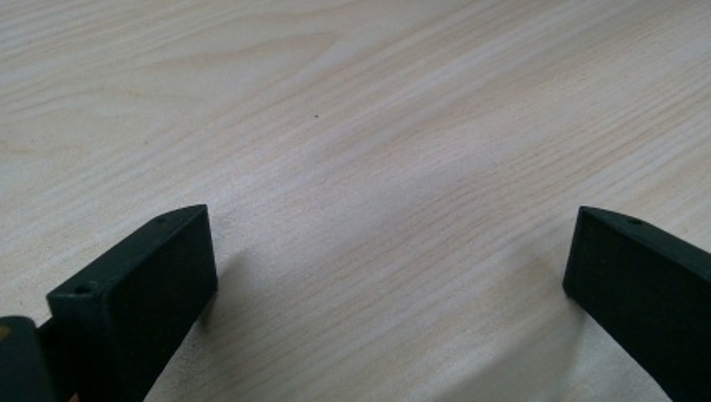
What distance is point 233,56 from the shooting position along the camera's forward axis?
20.2 centimetres

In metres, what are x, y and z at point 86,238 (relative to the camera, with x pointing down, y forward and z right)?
(0.016, 0.157, -0.117)

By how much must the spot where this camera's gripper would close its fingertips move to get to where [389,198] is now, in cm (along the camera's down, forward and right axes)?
(-0.9, 5.3, 0.6)

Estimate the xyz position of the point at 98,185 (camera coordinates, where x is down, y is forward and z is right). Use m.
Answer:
(-0.008, 0.168, -0.120)

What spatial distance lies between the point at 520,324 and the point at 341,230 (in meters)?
0.083

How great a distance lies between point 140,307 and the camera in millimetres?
77

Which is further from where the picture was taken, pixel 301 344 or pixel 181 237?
pixel 301 344

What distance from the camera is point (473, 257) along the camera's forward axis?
6.15 inches

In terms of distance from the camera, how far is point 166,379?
13.4 cm

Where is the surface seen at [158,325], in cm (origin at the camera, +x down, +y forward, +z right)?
(2.9, 8.4, -4.6)

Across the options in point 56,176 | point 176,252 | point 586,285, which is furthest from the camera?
point 56,176

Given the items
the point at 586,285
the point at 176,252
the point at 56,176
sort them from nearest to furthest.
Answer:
1. the point at 176,252
2. the point at 586,285
3. the point at 56,176

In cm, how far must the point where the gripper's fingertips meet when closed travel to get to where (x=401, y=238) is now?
4.8

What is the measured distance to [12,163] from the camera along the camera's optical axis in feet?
0.567

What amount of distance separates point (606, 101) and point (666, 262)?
145 mm

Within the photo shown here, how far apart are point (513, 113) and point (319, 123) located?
10.1cm

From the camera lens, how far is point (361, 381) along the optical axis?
0.446 feet

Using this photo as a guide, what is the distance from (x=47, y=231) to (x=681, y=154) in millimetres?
300

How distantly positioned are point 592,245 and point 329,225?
98 millimetres

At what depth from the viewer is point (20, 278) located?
150 mm

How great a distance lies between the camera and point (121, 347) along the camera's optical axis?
0.236 feet

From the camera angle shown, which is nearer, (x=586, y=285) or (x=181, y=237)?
(x=181, y=237)

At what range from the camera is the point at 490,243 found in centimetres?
15.9

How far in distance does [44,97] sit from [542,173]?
25.6 centimetres

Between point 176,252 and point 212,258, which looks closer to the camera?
point 176,252

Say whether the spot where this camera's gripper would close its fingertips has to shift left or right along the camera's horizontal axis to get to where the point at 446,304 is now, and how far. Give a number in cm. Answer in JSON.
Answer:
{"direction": "right", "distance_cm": 2.7}

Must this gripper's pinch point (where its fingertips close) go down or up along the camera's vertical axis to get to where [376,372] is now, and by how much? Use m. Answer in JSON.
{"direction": "down", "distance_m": 0.057}
